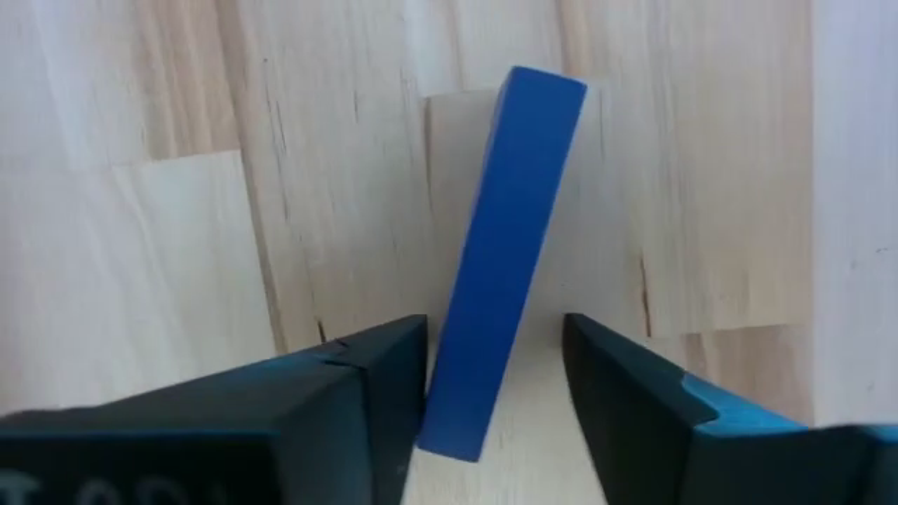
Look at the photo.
How close are the fingertips to the dark blue oblong block, distance-wise?
1. 3 cm
2. 5 cm
1
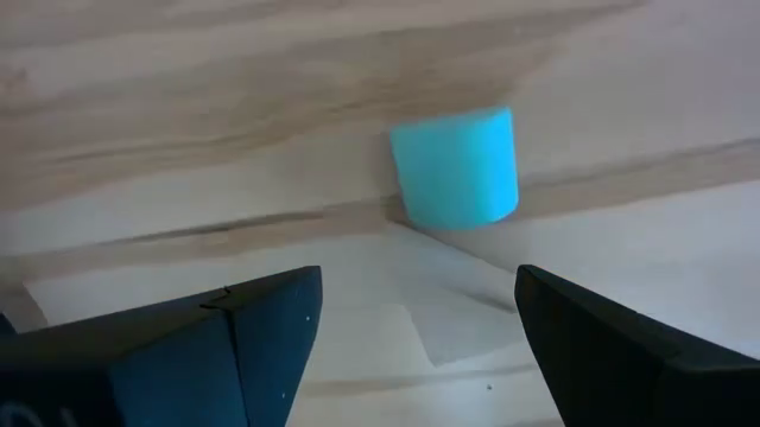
How close are the fingertips to the light cyan block, distance-wise?
1. 4 cm
2. 7 cm
1
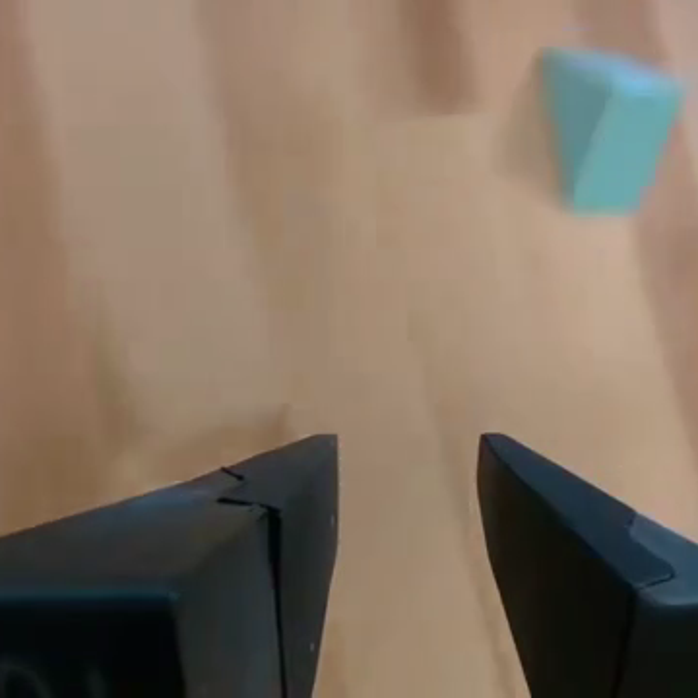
How close are the fingertips to the cyan block, distance-wise?
1. 3 cm
2. 15 cm
3. 7 cm
4. 31 cm
2
